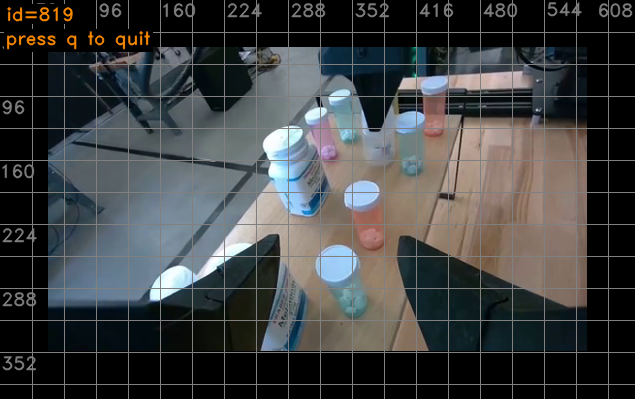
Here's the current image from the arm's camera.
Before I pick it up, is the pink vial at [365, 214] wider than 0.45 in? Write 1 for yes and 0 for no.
1
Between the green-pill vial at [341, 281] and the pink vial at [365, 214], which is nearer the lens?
Looks like the green-pill vial.
